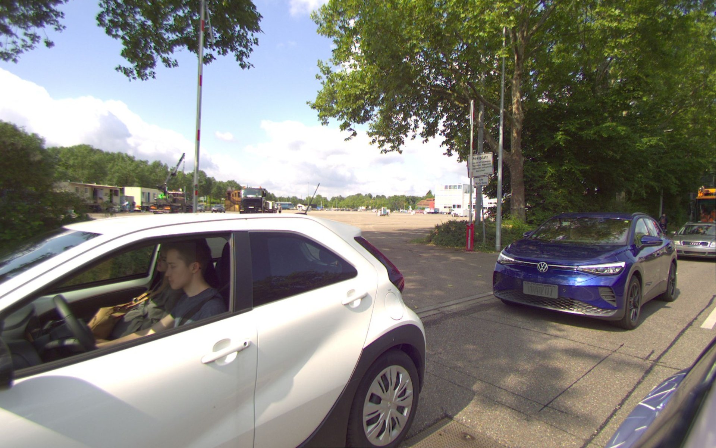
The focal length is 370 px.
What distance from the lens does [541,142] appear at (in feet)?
58.0

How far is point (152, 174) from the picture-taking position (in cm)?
7360

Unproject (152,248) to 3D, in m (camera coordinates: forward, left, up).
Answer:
(1.84, 1.00, -0.14)

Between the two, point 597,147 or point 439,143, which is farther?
point 439,143

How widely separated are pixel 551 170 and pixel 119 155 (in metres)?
67.9

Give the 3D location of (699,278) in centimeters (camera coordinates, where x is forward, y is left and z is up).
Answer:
(943, -881, -143)

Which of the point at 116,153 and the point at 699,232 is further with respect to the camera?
the point at 116,153

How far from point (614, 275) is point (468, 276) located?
13.1 ft

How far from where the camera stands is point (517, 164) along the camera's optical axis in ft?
55.7

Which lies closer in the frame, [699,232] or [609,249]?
[609,249]

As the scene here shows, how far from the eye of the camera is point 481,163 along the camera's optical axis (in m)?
13.4

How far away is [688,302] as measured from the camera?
21.7 ft

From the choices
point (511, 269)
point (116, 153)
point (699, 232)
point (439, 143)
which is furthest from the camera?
point (116, 153)

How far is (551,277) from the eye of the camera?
511 centimetres

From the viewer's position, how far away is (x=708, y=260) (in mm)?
13559

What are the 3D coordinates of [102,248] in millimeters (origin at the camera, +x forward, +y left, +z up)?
(1454, 986, -108)

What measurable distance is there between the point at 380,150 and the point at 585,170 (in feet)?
38.5

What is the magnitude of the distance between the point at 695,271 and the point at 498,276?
8753 mm

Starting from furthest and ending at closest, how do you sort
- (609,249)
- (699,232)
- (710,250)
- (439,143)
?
1. (439,143)
2. (699,232)
3. (710,250)
4. (609,249)

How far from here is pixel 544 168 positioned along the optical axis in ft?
57.9

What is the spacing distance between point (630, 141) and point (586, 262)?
55.5ft

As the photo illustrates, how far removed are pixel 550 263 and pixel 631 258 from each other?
0.98 metres

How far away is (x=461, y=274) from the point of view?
28.9ft
